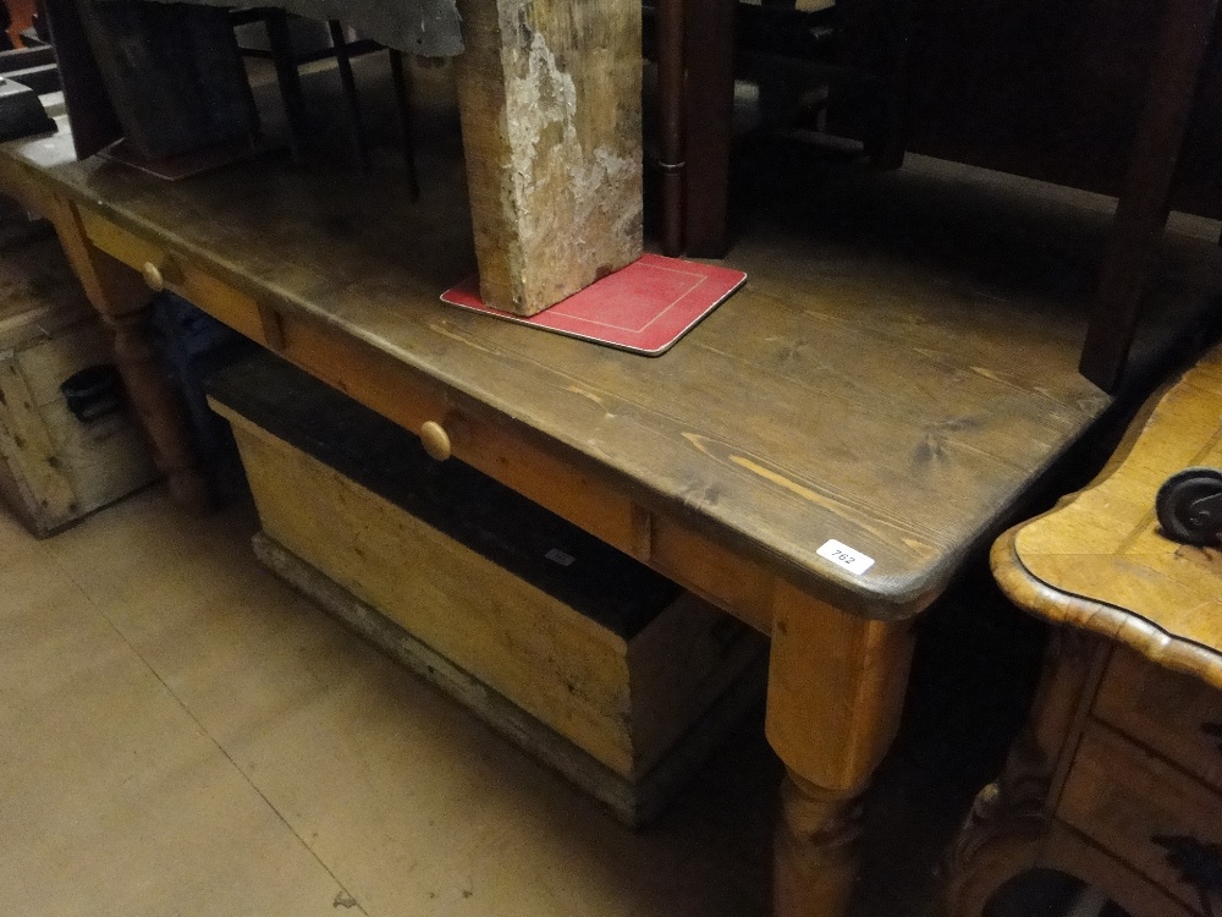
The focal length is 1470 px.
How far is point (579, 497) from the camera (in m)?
1.896
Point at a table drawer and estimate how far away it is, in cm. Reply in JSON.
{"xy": [464, 432], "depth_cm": 198.9}
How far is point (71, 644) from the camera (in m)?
2.770
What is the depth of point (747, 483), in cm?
173.5
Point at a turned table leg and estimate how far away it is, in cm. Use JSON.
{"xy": [135, 353], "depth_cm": 281.2}
